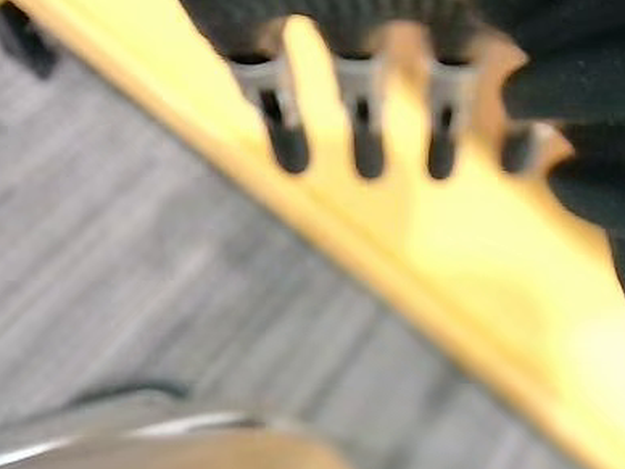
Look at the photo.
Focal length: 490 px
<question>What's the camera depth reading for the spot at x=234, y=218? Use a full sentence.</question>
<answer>Seen from the camera, the spot at x=234, y=218 lies at a depth of 560 mm.</answer>
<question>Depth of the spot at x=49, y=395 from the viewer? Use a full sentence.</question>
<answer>Relative to the camera, the spot at x=49, y=395 sits at a depth of 473 mm.</answer>
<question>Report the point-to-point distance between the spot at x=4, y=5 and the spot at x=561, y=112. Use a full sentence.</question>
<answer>Measured point to point, the spot at x=4, y=5 and the spot at x=561, y=112 are 577 mm apart.</answer>
